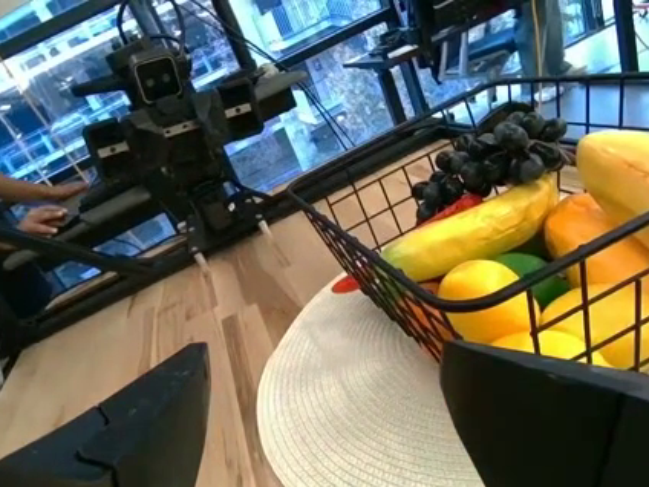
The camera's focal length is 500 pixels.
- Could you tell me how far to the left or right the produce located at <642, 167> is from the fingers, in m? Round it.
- Right: 0.18 metres.
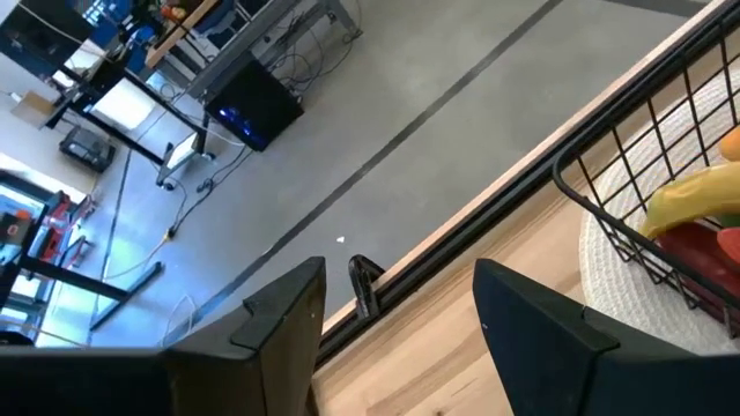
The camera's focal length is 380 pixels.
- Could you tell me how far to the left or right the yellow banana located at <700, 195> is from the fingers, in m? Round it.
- Right: 0.21 metres.
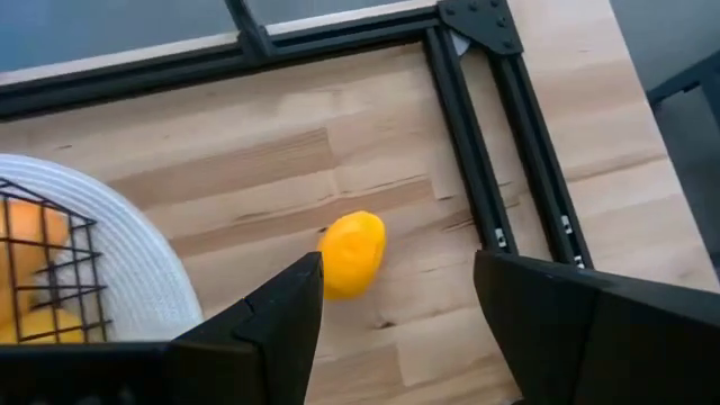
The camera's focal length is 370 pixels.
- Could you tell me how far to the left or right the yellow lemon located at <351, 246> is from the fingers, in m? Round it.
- Left: 0.02 metres.
